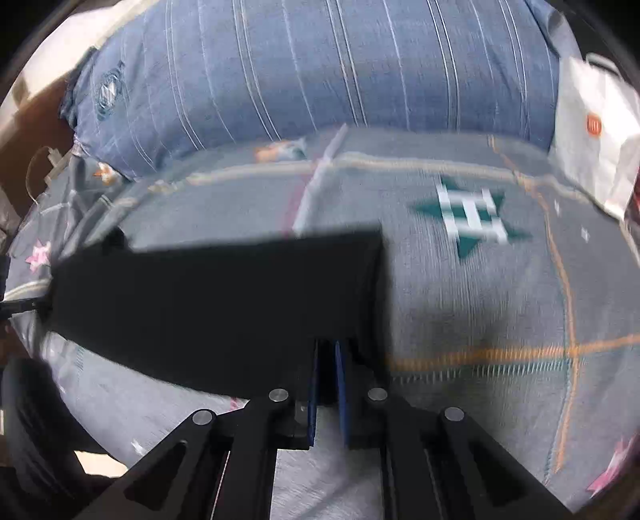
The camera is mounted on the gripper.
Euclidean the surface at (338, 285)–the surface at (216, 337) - 8.6 cm
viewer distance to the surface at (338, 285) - 15.2 cm
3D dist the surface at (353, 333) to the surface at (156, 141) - 55.0 cm
